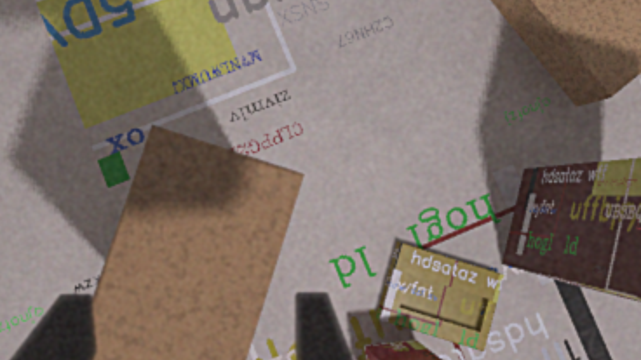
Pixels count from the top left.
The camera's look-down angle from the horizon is 82°.
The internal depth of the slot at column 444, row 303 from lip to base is 7 mm.
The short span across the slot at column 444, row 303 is 21 mm.
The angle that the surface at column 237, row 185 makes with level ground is 0°.
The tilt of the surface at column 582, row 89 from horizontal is 90°.
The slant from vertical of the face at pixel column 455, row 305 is 90°.
